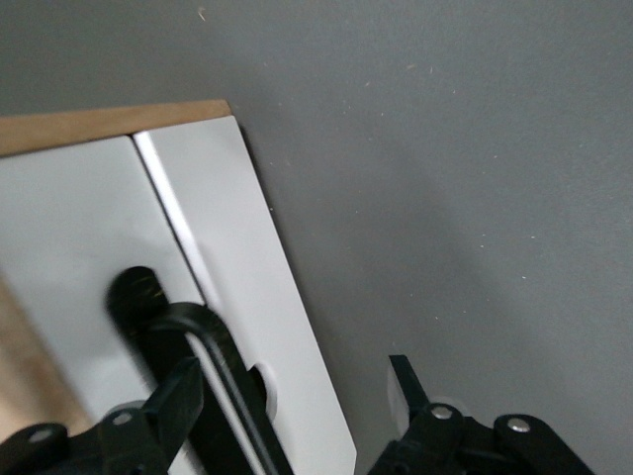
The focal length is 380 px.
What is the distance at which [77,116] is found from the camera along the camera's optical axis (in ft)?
0.508

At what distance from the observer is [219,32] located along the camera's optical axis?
0.872ft

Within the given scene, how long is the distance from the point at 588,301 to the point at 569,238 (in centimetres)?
5.3

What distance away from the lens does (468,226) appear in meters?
0.280

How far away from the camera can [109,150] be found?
16.4 centimetres

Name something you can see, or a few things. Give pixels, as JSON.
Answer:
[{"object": "black wire handle", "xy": [239, 384]}]

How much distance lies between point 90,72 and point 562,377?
447 millimetres

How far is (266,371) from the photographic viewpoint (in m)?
0.237

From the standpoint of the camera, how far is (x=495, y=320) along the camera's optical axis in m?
0.303

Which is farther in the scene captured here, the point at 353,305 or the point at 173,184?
the point at 353,305

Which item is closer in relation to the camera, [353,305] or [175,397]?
[175,397]

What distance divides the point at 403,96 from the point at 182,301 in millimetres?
190

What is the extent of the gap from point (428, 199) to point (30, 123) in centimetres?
23.3

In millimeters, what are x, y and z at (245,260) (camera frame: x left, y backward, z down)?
(47, -243, 12)

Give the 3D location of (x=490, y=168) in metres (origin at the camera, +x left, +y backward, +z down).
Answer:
(-0.117, -0.262, -0.050)

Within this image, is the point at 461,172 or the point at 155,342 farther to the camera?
the point at 461,172

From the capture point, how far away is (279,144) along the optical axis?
0.286m

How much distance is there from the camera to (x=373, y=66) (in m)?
0.254
